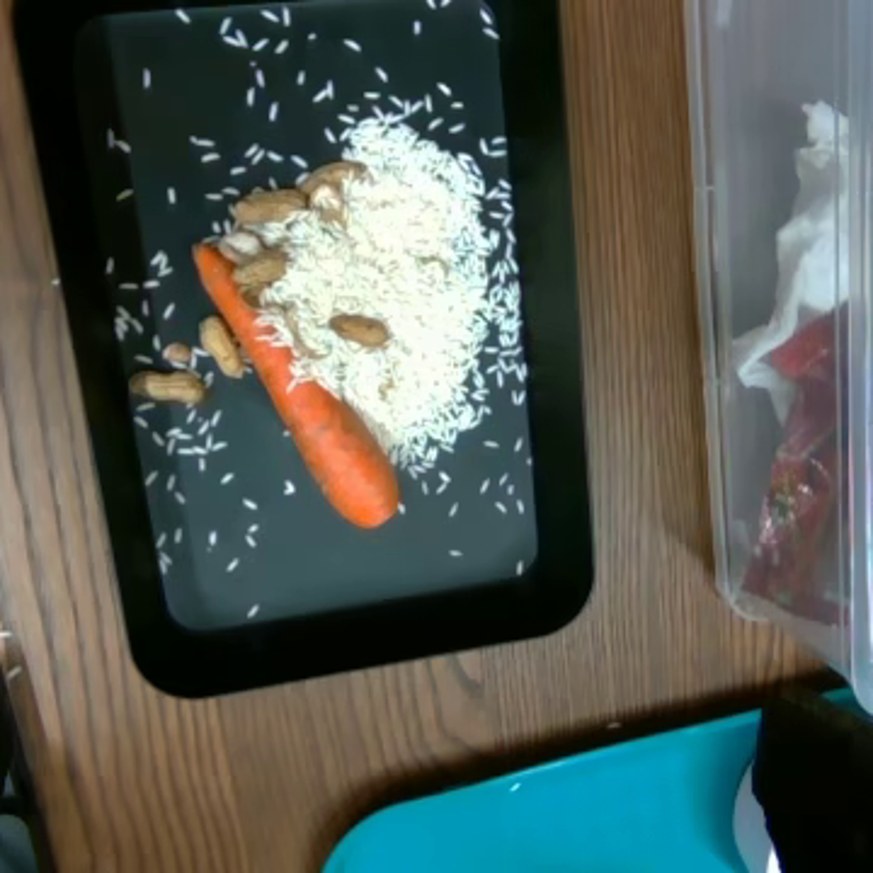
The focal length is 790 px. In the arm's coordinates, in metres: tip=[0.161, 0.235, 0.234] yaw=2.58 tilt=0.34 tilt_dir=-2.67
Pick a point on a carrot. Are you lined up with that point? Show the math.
Carrot: at (347, 464)
Where the gripper would land: (280, 427)
Gap right in the image ≈ 0.025 m
Gap up in the image ≈ -0.012 m
Image right, in the arm's axes = (cos(yaw), sin(yaw)) = (cos(2.58), sin(2.58)) = (-0.846, 0.533)
Image up, in the arm's axes = (-sin(yaw), cos(yaw)) = (-0.533, -0.846)
Move = gap right * image right + gap up * image up = 0.025 * (-0.846, 0.533) + (-0.012) * (-0.533, -0.846) = (-0.015, 0.023) m
Target = tip + move = (0.161, 0.235) + (-0.015, 0.023) = (0.146, 0.258) m
Length of the move = sqrt((-0.015)^2 + 0.023^2) = 0.027 m
Lined up (within 0.02 m)? 0.027 >= 0.02, so no
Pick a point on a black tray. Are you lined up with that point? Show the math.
Black tray: at (343, 597)
Where the gripper would land: (280, 427)
Gap right in the image ≈ 0.026 m
Gap up in the image ≈ -0.077 m
Image right, in the arm's axes = (cos(yaw), sin(yaw)) = (cos(2.58), sin(2.58)) = (-0.846, 0.533)
Image up, in the arm's axes = (-sin(yaw), cos(yaw)) = (-0.533, -0.846)
Move = gap right * image right + gap up * image up = 0.026 * (-0.846, 0.533) + (-0.077) * (-0.533, -0.846) = (0.019, 0.079) m
Target = tip + move = (0.161, 0.235) + (0.019, 0.079) = (0.180, 0.314) m
Length of the move = sqrt(0.019^2 + 0.079^2) = 0.081 m
Lined up (within 0.02 m)? 0.081 >= 0.02, so no
